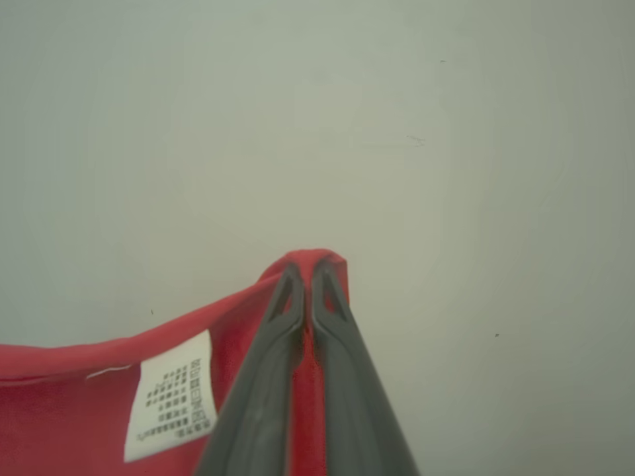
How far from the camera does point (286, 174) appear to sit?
1.640 feet

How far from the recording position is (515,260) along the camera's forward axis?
0.464 m

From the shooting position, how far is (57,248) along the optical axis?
567 millimetres

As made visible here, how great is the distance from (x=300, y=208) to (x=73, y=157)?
0.395 metres

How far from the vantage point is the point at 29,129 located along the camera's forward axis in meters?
0.543

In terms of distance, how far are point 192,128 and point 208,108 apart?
0.039 meters

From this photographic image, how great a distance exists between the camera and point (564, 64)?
41.8cm

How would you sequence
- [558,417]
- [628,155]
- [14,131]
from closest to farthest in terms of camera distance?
[628,155] < [558,417] < [14,131]

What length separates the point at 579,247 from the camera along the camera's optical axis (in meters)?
0.438

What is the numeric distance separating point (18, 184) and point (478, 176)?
30.16 inches

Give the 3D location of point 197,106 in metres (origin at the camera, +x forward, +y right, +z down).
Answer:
(0.507, -0.185, -0.204)

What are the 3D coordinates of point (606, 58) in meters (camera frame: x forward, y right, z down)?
(0.407, 0.374, -0.233)

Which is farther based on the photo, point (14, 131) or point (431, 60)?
point (14, 131)

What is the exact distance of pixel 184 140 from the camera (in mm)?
514

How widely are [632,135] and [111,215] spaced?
782 mm

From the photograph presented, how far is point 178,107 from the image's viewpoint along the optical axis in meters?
0.511

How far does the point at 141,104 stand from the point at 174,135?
2.95 inches

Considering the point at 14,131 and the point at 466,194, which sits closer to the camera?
the point at 466,194

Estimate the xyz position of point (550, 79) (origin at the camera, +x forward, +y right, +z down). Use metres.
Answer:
(0.424, 0.307, -0.211)

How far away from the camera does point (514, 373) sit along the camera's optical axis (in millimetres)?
494

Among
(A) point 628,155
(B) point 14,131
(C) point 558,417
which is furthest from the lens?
(B) point 14,131

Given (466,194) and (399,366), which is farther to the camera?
(399,366)

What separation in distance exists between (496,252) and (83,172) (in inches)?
26.55
